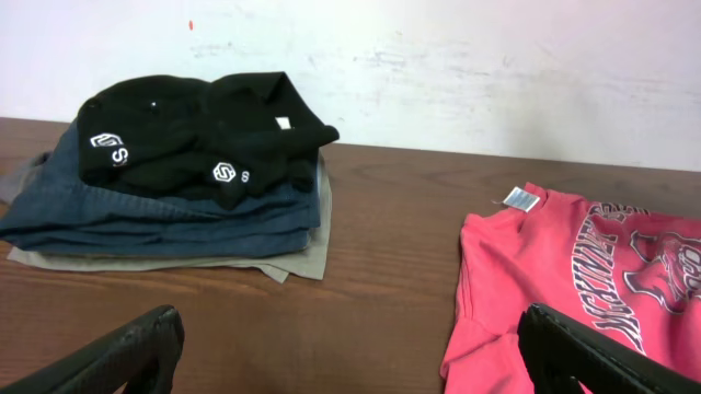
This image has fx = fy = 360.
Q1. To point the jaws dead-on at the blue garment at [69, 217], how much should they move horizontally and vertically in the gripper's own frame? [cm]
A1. Move the gripper 22.7cm left and 6.6cm down.

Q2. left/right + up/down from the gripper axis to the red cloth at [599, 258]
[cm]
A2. Shift 27.9cm right and 16.4cm down.

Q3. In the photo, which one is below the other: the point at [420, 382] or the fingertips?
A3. In the photo, the point at [420, 382] is below the fingertips.

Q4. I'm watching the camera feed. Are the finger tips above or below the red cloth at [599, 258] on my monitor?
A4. The finger tips appear below the red cloth at [599, 258] in the photo.

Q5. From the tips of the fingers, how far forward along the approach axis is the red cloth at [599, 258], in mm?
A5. Roughly 256mm.

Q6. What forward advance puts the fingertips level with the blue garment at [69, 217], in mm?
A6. The blue garment at [69, 217]: 175mm.

